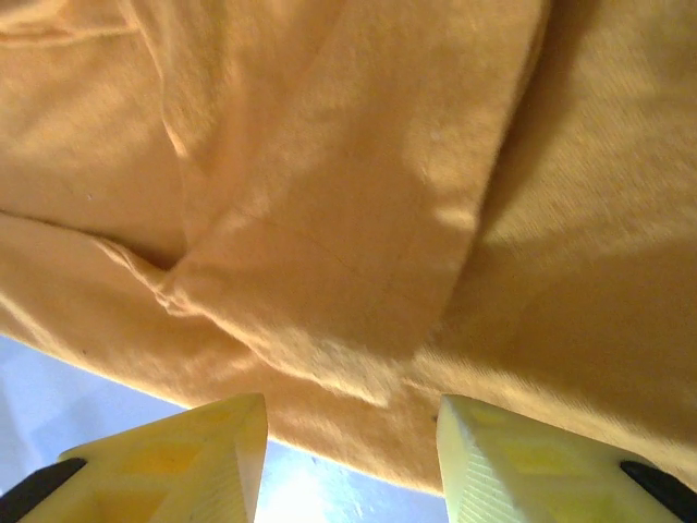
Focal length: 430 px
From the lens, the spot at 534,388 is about 4.0 inches away.
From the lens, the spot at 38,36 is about 5.1 inches away.
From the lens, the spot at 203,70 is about 4.4 inches away.
